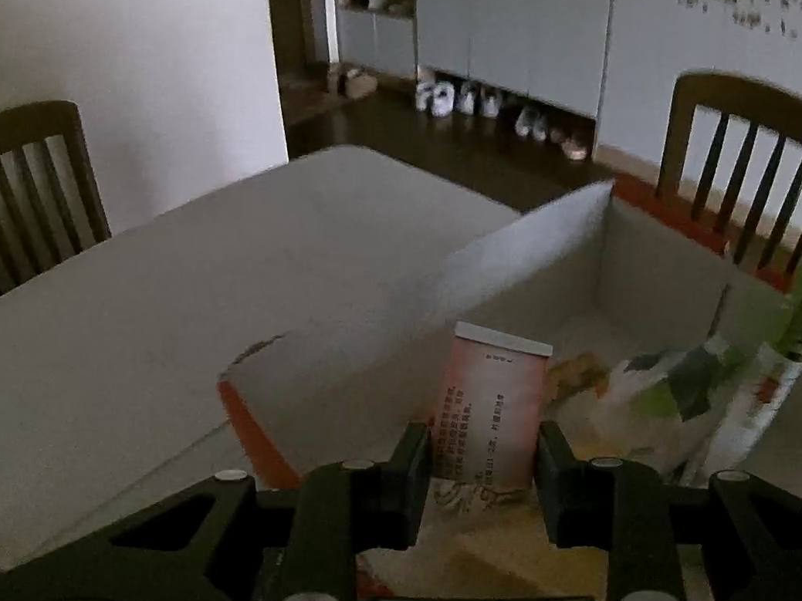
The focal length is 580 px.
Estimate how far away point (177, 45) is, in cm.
102.5
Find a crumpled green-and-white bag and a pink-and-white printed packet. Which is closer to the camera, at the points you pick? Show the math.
Crumpled green-and-white bag: at (674, 395), depth: about 31.0 cm
Pink-and-white printed packet: at (492, 407), depth: about 15.0 cm
Compare the depths: 15.0 < 31.0
Answer: pink-and-white printed packet
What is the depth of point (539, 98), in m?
2.26
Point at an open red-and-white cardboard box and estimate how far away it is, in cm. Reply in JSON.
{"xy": [363, 359], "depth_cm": 29.6}
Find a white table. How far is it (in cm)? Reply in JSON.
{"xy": [102, 325], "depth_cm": 40.8}
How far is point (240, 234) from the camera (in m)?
0.51
